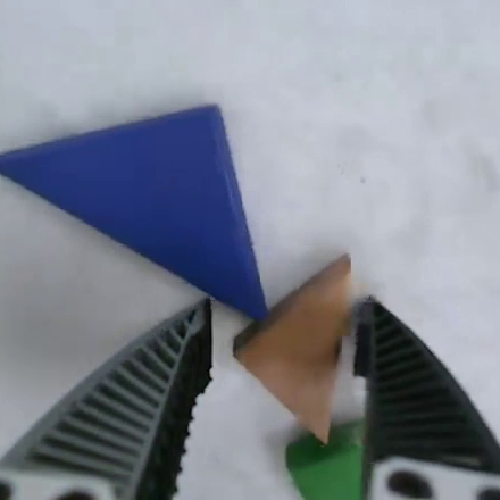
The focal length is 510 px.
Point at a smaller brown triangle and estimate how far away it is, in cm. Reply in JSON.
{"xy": [291, 351], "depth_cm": 12.4}
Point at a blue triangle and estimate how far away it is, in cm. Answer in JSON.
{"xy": [152, 182], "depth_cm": 10.8}
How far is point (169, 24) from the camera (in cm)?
10.2
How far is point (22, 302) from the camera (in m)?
0.125
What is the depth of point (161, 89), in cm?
10.6
